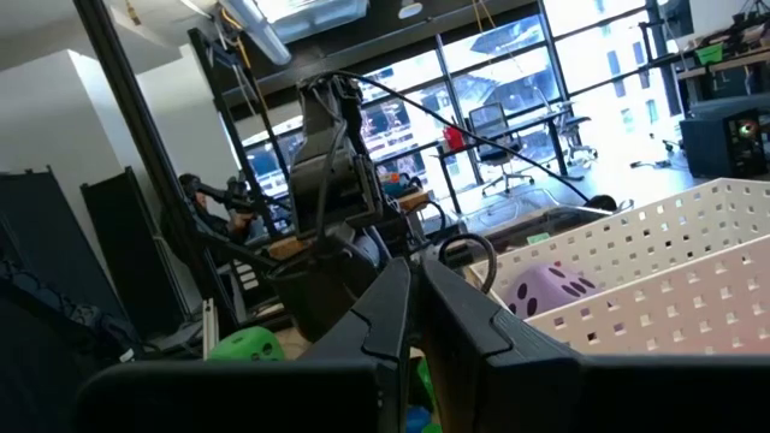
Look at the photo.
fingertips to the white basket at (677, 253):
43.4cm.
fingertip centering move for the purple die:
13.4cm right, 12.7cm down.
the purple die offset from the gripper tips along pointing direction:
20.9cm.
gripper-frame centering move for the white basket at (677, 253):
30.4cm right, 12.8cm down.
